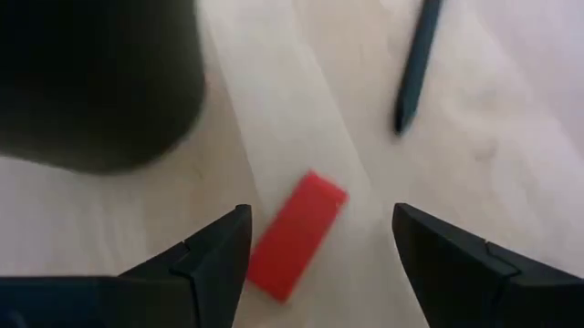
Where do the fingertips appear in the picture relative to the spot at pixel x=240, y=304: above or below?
above
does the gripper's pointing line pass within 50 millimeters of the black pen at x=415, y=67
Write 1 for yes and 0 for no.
0
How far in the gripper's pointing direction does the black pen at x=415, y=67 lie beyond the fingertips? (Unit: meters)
~0.050 meters
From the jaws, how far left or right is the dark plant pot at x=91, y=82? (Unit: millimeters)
left 62 millimeters
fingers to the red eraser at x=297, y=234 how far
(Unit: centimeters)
~1.2 centimeters
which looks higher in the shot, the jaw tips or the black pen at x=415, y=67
the black pen at x=415, y=67
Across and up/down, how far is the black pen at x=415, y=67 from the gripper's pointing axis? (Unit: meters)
right 0.047 meters, then up 0.050 meters
